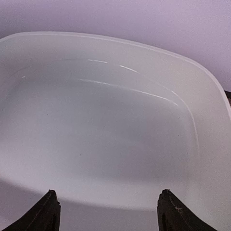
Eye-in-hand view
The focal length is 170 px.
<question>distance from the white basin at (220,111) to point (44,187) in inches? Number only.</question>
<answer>9.6</answer>
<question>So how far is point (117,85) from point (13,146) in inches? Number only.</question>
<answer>7.1</answer>
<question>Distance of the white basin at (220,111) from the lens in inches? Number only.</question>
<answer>7.4</answer>
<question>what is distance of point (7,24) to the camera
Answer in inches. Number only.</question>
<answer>8.5</answer>
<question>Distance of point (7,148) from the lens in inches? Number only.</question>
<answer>7.5</answer>
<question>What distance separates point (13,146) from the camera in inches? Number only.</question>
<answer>7.6</answer>
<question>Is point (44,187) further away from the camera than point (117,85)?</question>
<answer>no</answer>
